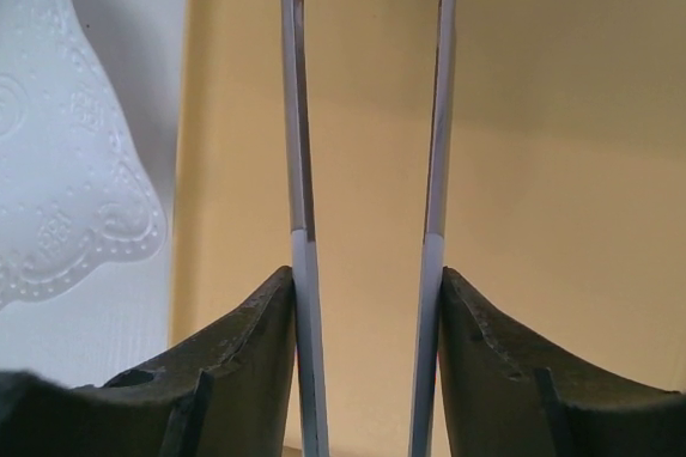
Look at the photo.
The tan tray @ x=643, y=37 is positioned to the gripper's right.
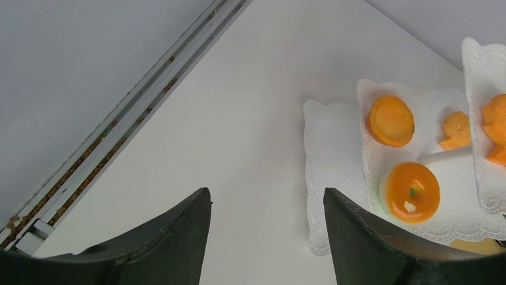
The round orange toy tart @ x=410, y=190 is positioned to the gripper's right.
